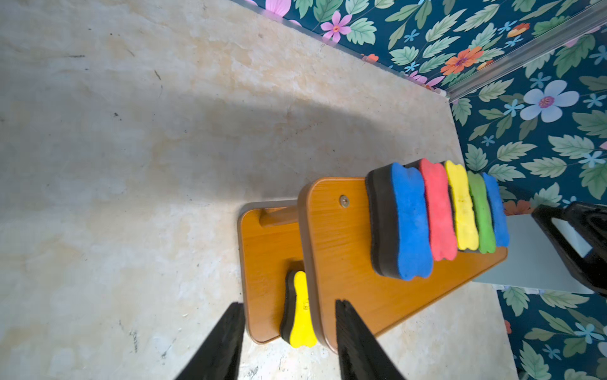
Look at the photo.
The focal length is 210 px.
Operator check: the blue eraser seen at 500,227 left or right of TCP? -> Right.
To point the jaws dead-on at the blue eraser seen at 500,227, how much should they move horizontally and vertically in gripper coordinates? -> Right 8.3 inches, down 1.6 inches.
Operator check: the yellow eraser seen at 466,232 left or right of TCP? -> Right.
